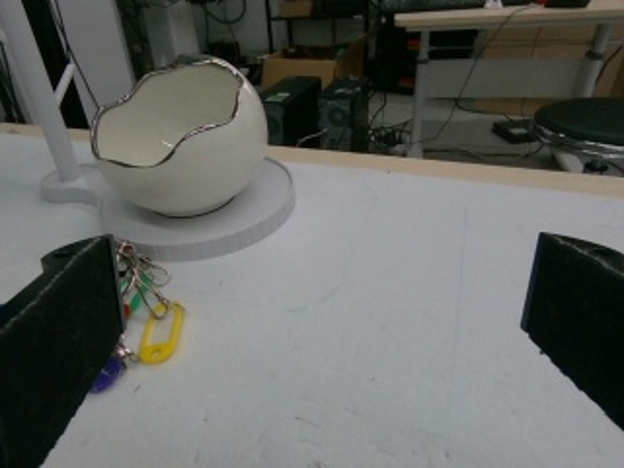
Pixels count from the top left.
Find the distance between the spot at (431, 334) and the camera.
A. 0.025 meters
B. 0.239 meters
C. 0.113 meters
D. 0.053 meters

B

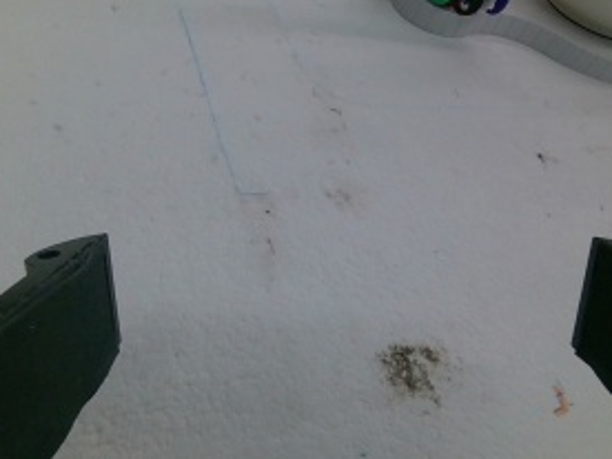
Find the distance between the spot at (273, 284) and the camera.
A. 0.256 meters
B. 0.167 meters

B

